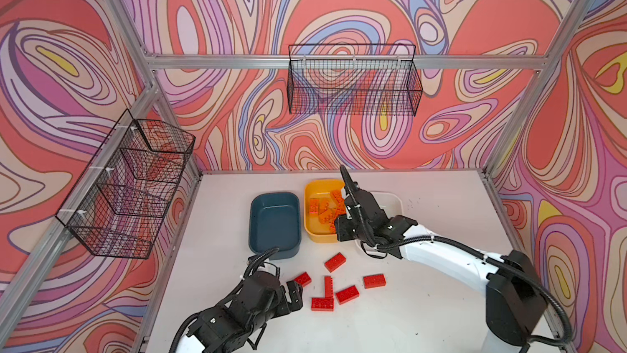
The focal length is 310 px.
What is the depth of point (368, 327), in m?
0.853
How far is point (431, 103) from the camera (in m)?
1.065
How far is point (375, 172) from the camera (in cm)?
128.4
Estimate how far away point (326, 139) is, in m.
1.180
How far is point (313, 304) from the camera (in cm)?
87.5
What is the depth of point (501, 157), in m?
1.215
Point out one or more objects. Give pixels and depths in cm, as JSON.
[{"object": "red lego brick", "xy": [333, 263], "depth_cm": 97.1}, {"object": "red lego brick", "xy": [348, 294], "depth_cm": 89.5}, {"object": "red lego brick", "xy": [376, 280], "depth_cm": 92.7}]
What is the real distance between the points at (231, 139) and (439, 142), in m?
0.805
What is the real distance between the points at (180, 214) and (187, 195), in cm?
9.3
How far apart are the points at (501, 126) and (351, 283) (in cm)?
80.9
